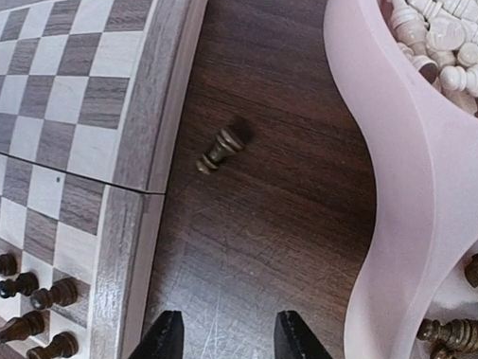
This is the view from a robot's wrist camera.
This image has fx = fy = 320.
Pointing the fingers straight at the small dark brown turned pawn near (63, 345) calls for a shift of 97 mm to the left and 78 mm down.
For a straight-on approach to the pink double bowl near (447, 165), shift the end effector 81 mm to the right and 44 mm up.
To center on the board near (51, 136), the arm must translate left.
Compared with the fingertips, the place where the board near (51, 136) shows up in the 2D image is higher.
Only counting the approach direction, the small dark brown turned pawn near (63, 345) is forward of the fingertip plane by 32 mm.
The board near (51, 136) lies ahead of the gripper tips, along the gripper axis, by 107 mm.
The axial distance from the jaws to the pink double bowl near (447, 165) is 27 mm.
